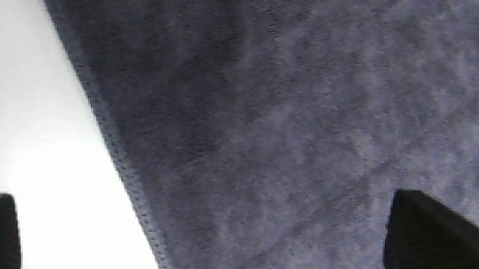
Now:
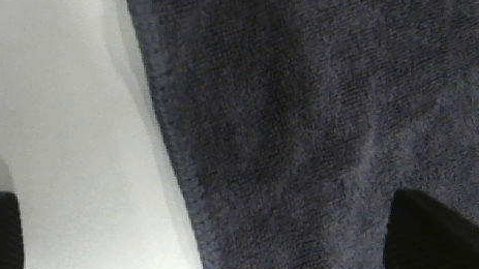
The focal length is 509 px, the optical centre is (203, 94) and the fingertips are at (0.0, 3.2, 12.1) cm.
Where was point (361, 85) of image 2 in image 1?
out of view
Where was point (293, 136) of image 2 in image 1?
[174, 35]
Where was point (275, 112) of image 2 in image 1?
[155, 14]
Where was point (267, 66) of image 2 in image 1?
out of view
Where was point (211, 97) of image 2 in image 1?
out of view
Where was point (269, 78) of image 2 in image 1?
out of view
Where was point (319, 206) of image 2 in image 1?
[203, 95]
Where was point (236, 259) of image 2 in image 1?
[131, 134]
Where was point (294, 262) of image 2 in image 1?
[186, 141]
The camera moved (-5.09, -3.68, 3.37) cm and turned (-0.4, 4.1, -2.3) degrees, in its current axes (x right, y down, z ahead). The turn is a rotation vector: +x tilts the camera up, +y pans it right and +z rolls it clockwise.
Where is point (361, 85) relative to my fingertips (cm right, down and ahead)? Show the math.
Match in image 1: out of view, so can't triangulate
Depth by eye ~ 16.4 cm
Right of the camera = (x - centre x) * depth / focal length = (361 - 203) * 16.4 / 509 = 5.1 cm
Down from the camera = (y - centre y) * depth / focal length = (85 - 94) * 16.4 / 509 = -0.3 cm
Offset = (right, down, depth) - fingertips = (5.1, -0.3, 16.4) - (0.0, 3.2, 12.1) = (5.1, -3.5, 4.3) cm
Is that point where the fingertips would close? no
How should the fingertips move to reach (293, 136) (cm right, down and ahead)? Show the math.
Match in image 1: (174, 35)
Lens distortion: small
Corrected for the turn = (174, 35) rotated by (0.4, -4.1, 2.3) degrees = (140, 29)
Disparity in x = 140 - 293 = -153 px
Pixels from centre = 140 - 203 = -63 px
Depth = (focal length * move right - pixels from centre * move ahead) / disparity = (509 * (-5.09) - (-63) * 3.37) / (-153) = (-2590.81 - (-212.31)) / (-153) = -2378.5 / (-153) = 15.5 cm
Right of the camera = (x - centre x) * depth / focal length = (293 - 203) * 15.5 / 509 = 2.7 cm
Down from the camera = (y - centre y) * depth / focal length = (136 - 94) * 15.5 / 509 = 1.3 cm
Offset = (right, down, depth) - fingertips = (2.7, 1.3, 15.5) - (0.0, 3.2, 12.1) = (2.7, -1.9, 3.4) cm
Is that point where the fingertips would close? no
